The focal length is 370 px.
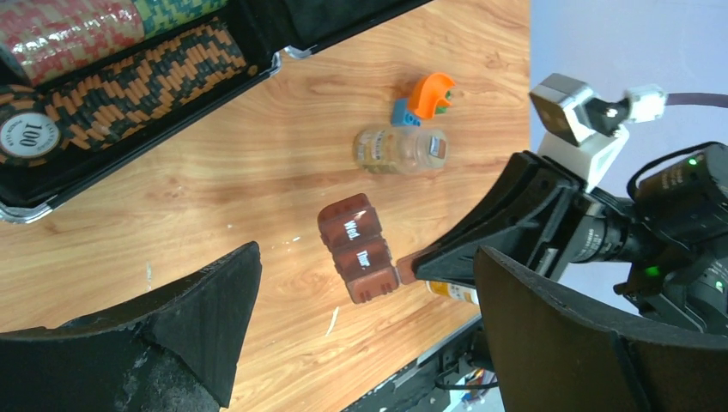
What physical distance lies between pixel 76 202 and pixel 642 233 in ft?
1.34

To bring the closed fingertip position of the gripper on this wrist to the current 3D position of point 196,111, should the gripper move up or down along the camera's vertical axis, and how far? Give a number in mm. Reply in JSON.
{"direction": "up", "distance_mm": 86}

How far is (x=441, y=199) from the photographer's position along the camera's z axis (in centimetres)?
54.2

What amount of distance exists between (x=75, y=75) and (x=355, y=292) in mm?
220

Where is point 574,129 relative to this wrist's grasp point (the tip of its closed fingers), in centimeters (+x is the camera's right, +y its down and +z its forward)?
(13.6, -7.0, 9.4)

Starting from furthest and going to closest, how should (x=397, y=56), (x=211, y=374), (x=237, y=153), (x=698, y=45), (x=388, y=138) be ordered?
(x=698, y=45) → (x=397, y=56) → (x=388, y=138) → (x=237, y=153) → (x=211, y=374)

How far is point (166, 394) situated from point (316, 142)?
315mm

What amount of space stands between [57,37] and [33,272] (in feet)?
0.46

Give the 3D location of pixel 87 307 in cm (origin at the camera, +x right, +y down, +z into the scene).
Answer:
(-19.1, 6.6, 24.9)

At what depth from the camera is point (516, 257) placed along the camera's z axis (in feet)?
0.90

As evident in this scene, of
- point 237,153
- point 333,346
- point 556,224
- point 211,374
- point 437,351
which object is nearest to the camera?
point 211,374

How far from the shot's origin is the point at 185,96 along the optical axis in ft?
0.82

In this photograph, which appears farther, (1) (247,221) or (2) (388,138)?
(2) (388,138)

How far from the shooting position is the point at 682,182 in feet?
0.82

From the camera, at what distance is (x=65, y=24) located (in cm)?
19.6

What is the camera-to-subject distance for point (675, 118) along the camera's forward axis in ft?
2.09

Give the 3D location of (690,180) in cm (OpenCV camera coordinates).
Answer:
(21.4, -1.9, 24.5)

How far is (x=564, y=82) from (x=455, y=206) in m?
0.33

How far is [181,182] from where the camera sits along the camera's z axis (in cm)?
28.6

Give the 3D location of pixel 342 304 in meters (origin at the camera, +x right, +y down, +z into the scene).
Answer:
(-0.031, 0.106, 0.417)

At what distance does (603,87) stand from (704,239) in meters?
0.55

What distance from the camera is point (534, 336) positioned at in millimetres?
97

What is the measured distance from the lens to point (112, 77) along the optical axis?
8.63 inches

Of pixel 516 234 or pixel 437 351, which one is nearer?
pixel 516 234

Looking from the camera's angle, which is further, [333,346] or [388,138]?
[333,346]

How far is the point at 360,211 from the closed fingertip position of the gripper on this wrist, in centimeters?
9.9

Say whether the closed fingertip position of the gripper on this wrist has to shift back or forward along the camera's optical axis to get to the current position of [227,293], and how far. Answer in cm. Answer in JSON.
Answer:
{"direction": "back", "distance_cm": 3.6}
